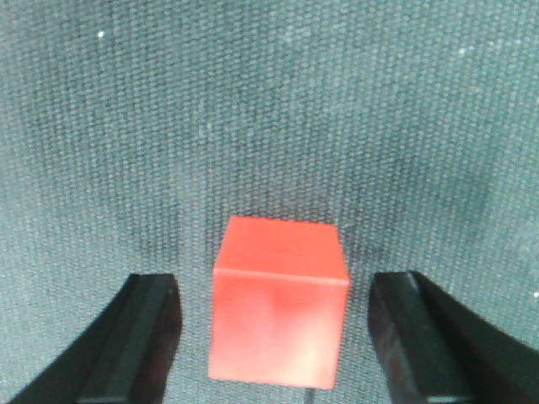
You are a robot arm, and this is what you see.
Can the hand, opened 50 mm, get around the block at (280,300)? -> yes
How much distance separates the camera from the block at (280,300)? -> around 102 mm
